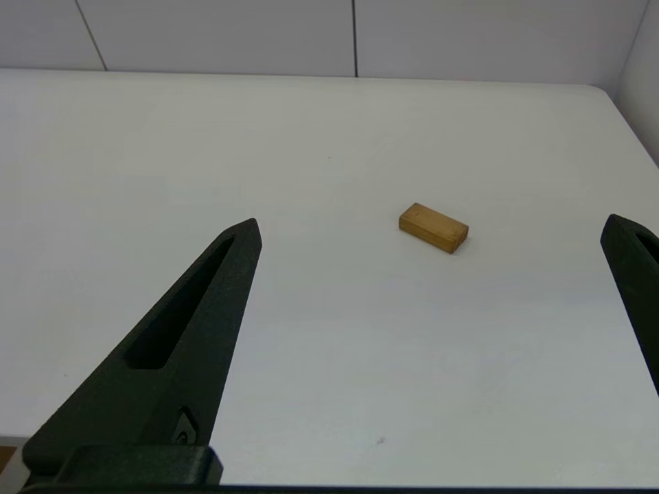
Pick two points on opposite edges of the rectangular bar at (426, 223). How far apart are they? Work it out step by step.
Actual span ≈ 6.2 cm
Edges: (403, 212), (463, 242)
Span in the image = √((463 - 403)² + (242 - 212)²) = 67 px
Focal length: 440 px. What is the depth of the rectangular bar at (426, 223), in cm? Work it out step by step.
Depth = focal length · actual span / span in the image = 440 · 6.2 / 67 = 40.7 cm
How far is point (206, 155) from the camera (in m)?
0.514
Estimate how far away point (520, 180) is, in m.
0.484
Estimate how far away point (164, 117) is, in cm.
58.2
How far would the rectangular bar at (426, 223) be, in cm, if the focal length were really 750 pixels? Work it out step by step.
Depth = focal length · actual span / span in the image = 750 · 6.2 / 67 = 69.4 cm
